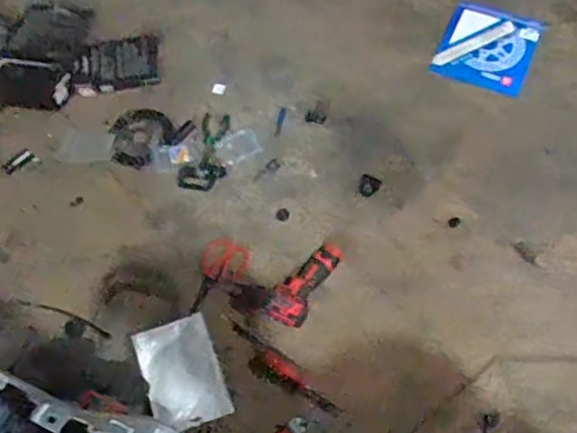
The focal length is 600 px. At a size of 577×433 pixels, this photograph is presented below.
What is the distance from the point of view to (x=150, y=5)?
1520 millimetres

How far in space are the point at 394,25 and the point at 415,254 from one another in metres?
0.624

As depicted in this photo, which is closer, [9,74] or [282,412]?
[282,412]

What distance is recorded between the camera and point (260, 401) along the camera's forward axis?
120.8cm

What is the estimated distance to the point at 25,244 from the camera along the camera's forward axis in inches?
56.98

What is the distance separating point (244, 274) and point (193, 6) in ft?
2.398

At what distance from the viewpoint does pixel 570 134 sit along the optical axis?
1.449m

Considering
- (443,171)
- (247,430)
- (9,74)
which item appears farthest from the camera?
(9,74)

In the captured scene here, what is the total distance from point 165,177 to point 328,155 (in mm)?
388

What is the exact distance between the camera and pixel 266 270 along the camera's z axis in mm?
1341

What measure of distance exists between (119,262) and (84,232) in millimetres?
107

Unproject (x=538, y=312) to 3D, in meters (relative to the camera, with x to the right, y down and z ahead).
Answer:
(0.560, 0.214, 1.314)

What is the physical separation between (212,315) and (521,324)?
0.673 meters

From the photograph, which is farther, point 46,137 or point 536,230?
point 46,137

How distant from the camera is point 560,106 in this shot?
142.7 cm

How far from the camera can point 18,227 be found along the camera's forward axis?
1476 millimetres

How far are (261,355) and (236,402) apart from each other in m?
0.107

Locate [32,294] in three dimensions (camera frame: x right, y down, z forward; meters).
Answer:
(-0.579, 0.178, 1.387)

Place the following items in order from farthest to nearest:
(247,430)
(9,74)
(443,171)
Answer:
(9,74)
(443,171)
(247,430)

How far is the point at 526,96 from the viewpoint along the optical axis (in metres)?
1.513

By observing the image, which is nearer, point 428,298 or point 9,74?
point 428,298

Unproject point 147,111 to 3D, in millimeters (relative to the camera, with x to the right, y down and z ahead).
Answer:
(-353, -263, 1538)

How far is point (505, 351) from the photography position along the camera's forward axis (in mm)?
1219
